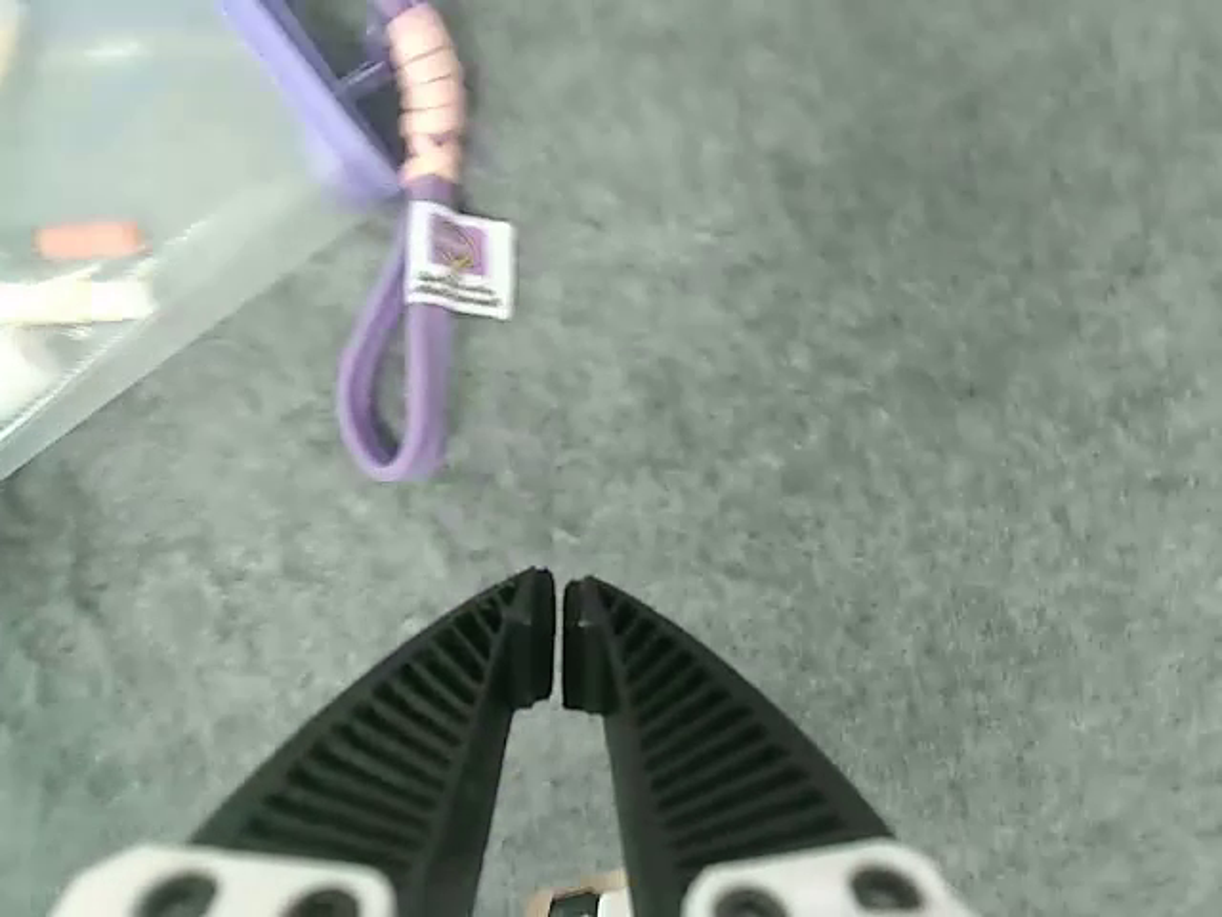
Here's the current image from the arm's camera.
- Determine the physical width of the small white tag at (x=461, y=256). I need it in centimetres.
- 3.1 centimetres
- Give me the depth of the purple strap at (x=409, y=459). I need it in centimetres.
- 24.7 centimetres
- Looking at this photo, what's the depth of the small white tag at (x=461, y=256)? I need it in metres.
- 0.248 metres
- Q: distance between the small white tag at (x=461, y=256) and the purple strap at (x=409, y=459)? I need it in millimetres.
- 60 millimetres
